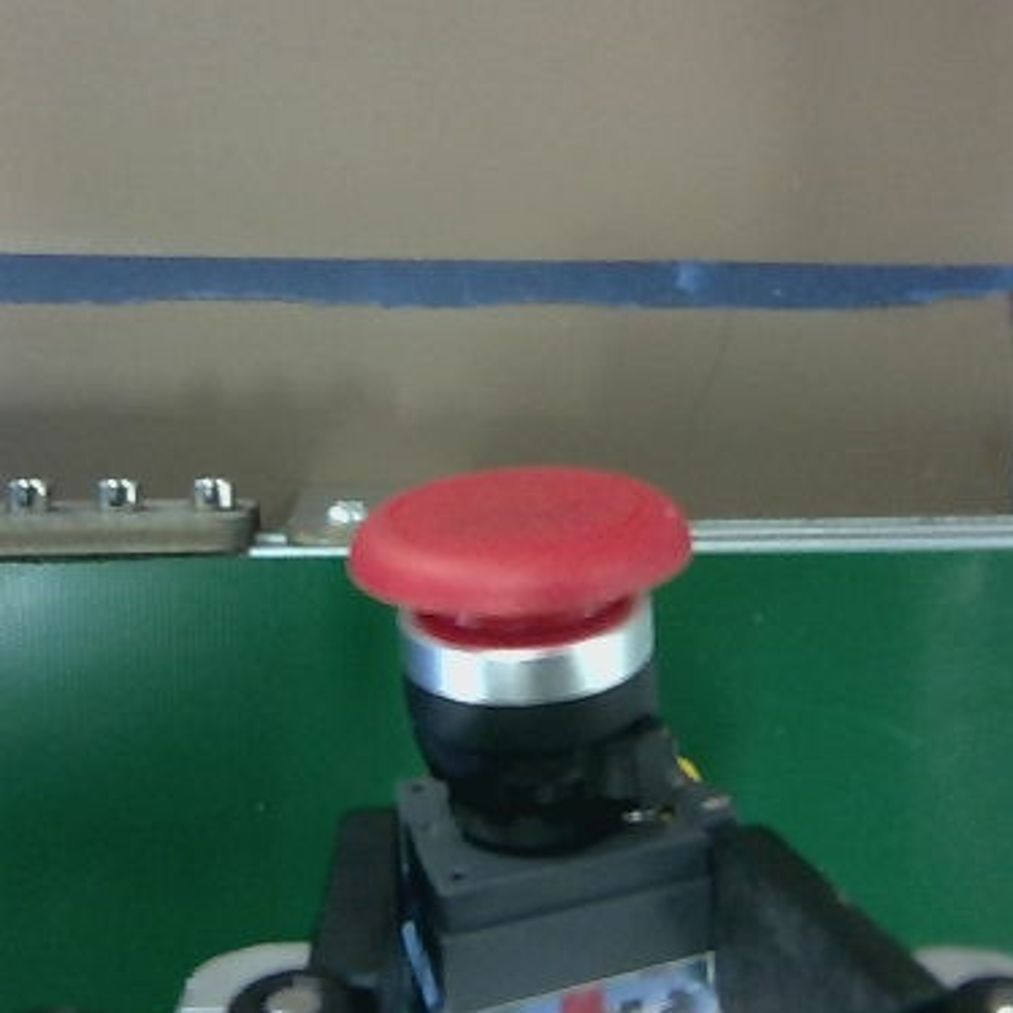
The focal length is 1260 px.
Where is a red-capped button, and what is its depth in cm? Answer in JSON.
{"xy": [518, 540], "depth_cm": 14.3}
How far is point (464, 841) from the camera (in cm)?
14.4
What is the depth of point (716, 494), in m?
0.265
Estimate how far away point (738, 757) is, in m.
0.198
